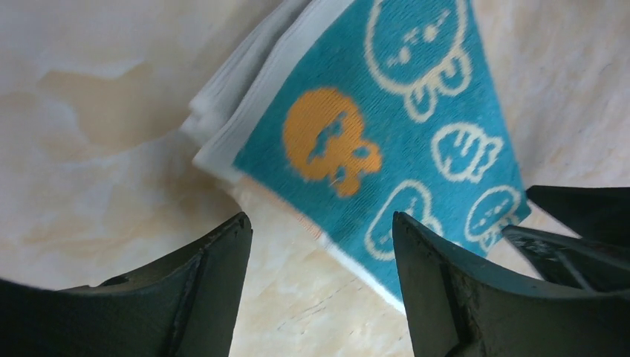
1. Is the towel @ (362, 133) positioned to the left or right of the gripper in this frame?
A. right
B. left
A.
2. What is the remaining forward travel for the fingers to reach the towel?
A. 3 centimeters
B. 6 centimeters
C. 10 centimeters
A.
